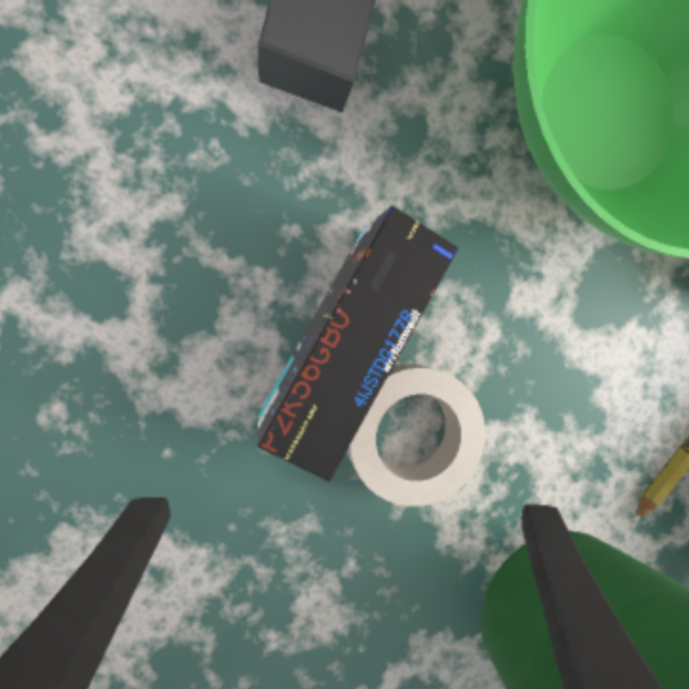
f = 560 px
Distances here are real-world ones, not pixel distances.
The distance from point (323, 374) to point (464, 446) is 2.8 inches.
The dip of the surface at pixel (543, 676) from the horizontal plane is 86 degrees.
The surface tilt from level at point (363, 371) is 0 degrees.
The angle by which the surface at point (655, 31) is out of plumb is 43 degrees.
